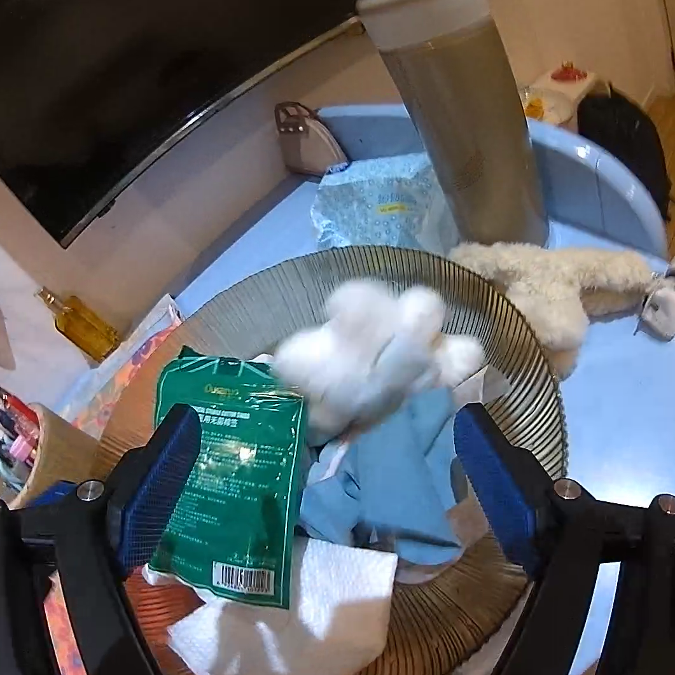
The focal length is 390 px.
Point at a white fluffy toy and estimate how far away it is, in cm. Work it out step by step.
Location: (382, 348)
Endpoints: (289, 382), (445, 315)
Apparent size = √((445 - 289)² + (382 - 315)²) = 170 px
Actual size ≈ 8.1 cm
Distance = focal length · actual size / apparent size = 390 · 8.1 / 170 = 18.6 cm
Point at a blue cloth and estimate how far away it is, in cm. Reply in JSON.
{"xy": [389, 492], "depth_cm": 13.2}
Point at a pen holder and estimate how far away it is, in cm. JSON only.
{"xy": [63, 455], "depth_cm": 19.7}
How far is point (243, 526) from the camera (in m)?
0.167
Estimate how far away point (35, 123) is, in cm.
27.8
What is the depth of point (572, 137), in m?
0.221
